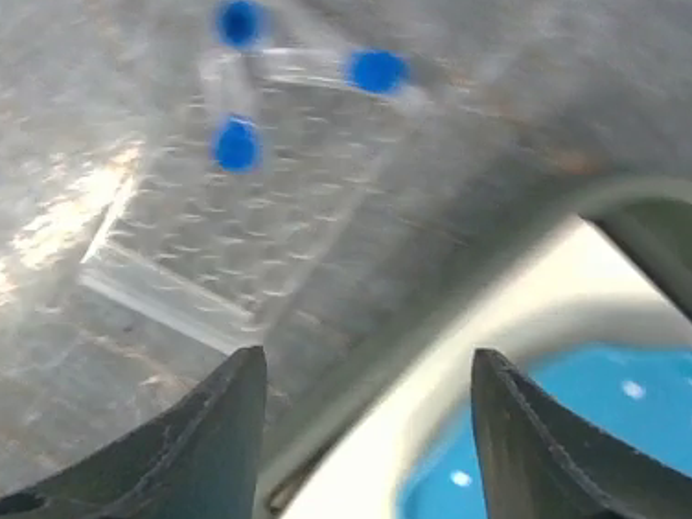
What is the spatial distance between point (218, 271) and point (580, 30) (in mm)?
190

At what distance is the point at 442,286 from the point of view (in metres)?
0.31

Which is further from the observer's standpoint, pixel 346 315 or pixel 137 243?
pixel 346 315

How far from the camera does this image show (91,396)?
33.8 centimetres

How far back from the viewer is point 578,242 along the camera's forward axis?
0.976 ft

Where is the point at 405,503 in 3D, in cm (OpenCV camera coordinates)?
(2.7, 10.9, 31.9)

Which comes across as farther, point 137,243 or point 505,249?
point 137,243

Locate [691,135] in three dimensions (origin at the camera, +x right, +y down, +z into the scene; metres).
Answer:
(0.164, -0.059, 0.335)

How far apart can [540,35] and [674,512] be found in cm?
27.2

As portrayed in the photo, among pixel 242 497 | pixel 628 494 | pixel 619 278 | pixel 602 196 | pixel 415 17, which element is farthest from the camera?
pixel 619 278

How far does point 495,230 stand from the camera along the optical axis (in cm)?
32.1

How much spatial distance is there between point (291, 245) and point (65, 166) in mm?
98

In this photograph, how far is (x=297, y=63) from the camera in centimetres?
29.2

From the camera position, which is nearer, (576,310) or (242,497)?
(242,497)

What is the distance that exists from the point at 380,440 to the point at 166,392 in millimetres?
103

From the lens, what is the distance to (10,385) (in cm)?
33.0

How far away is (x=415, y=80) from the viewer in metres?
0.30

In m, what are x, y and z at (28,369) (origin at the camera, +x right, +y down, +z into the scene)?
(-0.142, 0.049, 0.328)

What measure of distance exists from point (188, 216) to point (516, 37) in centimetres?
15.8

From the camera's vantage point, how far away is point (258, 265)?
1.065ft

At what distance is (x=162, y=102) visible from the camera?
0.953 feet

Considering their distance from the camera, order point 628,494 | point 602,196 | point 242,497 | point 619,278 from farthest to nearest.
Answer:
1. point 619,278
2. point 602,196
3. point 242,497
4. point 628,494
